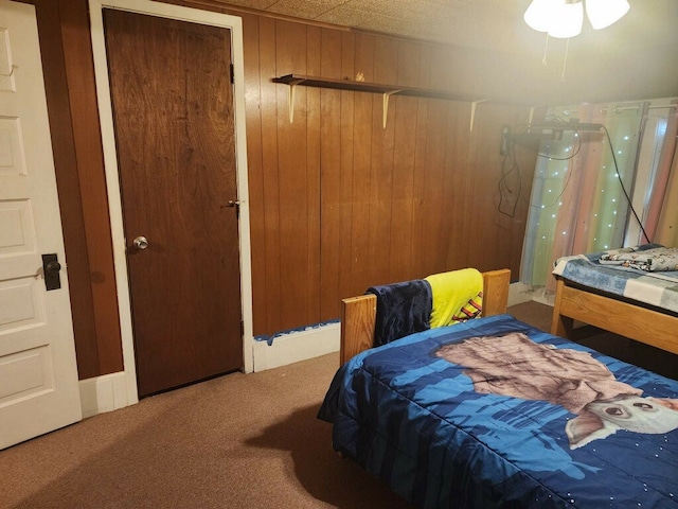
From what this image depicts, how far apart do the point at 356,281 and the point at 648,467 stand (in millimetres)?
2250

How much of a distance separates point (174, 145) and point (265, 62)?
747 mm

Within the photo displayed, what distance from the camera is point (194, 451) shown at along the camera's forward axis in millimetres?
2180

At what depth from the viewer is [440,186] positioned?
11.8 feet

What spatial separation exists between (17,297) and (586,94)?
4.23 meters

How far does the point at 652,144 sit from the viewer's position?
3.39 m

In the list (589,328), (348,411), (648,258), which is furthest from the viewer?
(589,328)

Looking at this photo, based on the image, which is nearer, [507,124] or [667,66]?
[667,66]

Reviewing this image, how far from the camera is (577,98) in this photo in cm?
382

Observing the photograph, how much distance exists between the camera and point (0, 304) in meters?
2.05

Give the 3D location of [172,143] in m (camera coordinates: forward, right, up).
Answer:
(2.44, -0.91, 0.60)

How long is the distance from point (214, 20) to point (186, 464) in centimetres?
228

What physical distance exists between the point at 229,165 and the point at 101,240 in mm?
805

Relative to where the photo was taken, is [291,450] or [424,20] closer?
[291,450]

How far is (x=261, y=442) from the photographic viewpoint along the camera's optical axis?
7.38ft

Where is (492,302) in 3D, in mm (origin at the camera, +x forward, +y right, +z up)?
(2451, 836, -263)

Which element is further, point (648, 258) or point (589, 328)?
point (589, 328)

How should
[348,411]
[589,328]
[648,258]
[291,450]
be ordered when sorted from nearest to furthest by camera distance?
[348,411] < [291,450] < [648,258] < [589,328]

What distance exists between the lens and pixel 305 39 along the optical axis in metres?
2.76

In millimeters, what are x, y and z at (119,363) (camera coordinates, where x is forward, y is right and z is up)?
(2521, -1235, -610)

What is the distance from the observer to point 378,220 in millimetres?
3326

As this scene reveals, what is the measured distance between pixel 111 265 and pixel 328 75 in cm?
174

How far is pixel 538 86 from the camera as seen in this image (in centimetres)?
394
